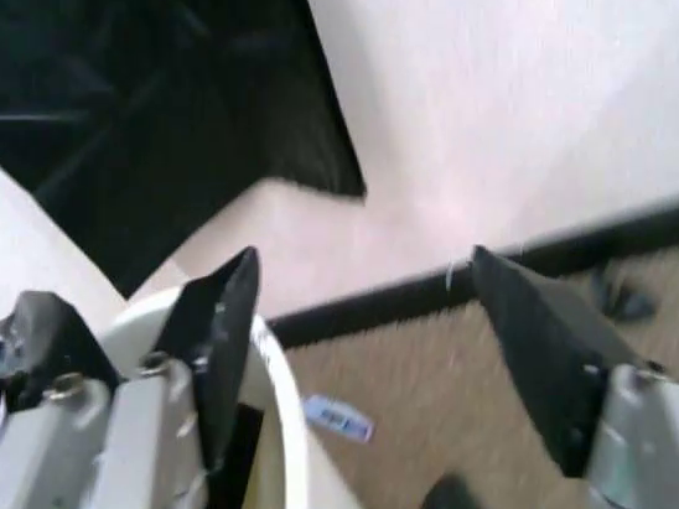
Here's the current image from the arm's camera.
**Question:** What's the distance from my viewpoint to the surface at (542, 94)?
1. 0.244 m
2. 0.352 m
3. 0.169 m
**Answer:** 2.

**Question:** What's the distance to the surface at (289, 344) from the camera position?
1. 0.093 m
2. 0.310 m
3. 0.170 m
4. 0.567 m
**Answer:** 4.

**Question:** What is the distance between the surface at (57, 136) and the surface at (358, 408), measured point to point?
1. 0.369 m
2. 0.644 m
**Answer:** 1.

